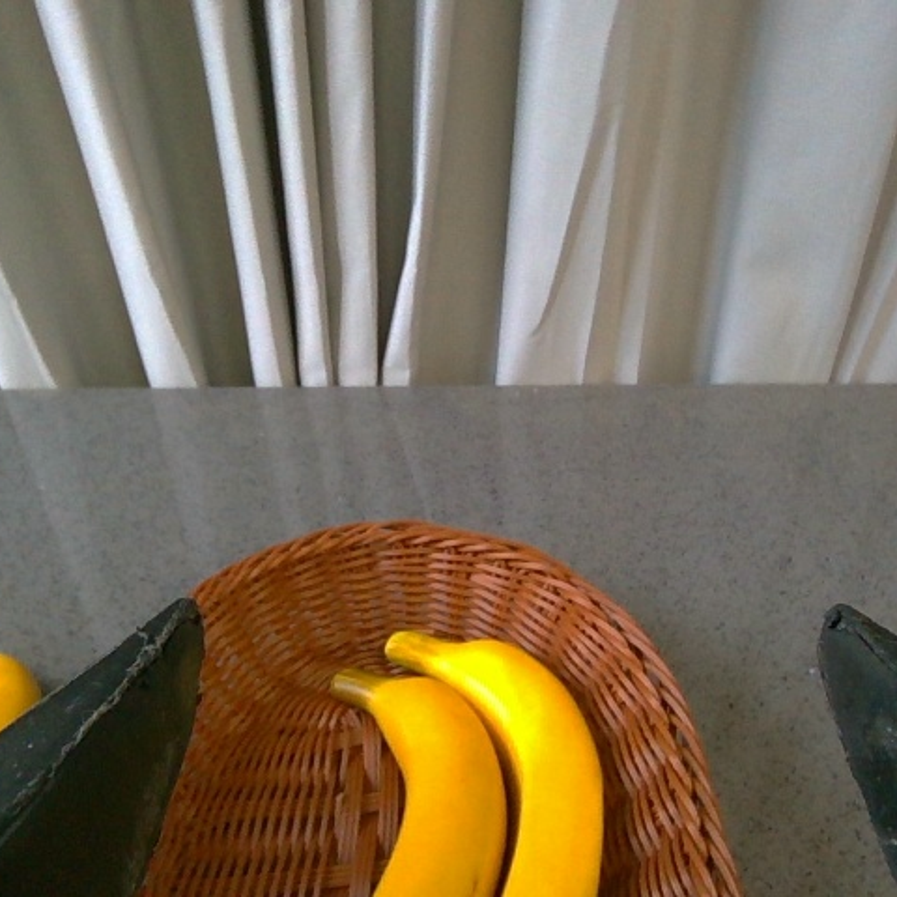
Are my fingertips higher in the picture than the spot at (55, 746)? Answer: Yes.
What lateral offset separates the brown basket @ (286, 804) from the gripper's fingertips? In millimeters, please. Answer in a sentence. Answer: The lateral move that lines the hand up with the brown basket @ (286, 804) is 75 mm left.
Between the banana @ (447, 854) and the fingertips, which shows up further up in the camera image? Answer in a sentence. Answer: The fingertips are further up in the camera image.
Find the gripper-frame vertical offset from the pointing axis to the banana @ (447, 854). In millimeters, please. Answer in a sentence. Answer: For the arm to point straight at the banana @ (447, 854), its up/down shift in the gripper's frame is 166 mm down.
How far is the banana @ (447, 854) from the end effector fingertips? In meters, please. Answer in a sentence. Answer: From the end effector fingertips to the banana @ (447, 854) it is 0.180 m.
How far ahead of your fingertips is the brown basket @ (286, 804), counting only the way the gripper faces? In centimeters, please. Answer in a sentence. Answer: The approach-axis offset between the TCP and the brown basket @ (286, 804) is 11.5 cm.
